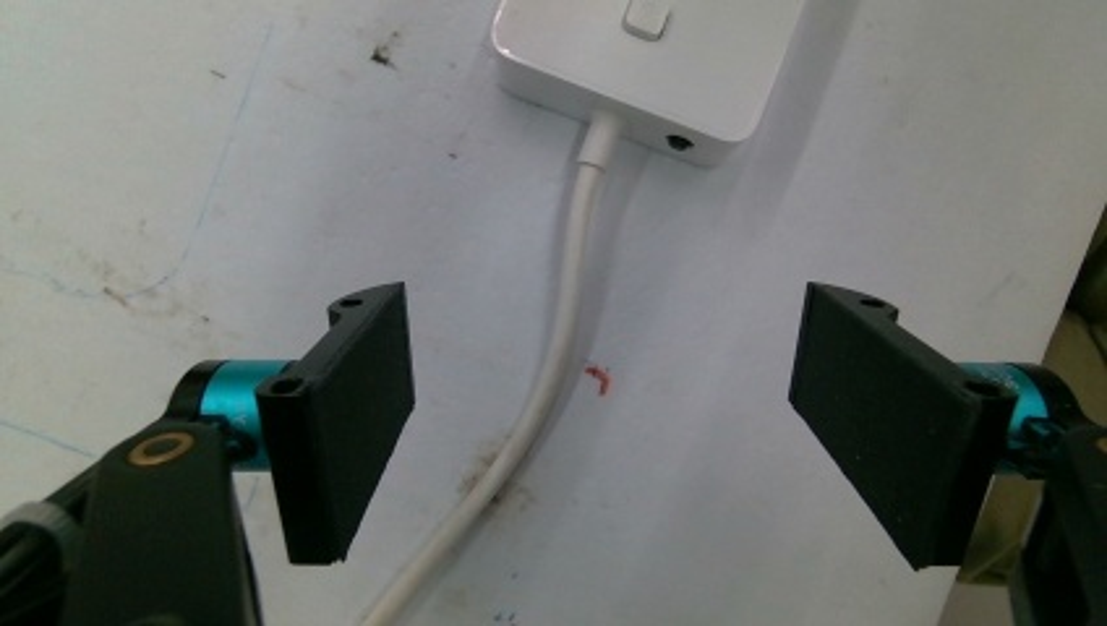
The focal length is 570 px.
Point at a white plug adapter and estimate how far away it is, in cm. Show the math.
Pixel: (669, 61)
Edges: (502, 82), (771, 82)
Size in the image = 771 - 502 = 269 px
True size ~ 8.4 cm
Distance = focal length * true size / size in the image = 570 * 8.4 / 269 = 17.8 cm
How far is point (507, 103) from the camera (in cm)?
19.9
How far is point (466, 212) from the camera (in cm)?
19.9
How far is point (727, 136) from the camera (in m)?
0.170
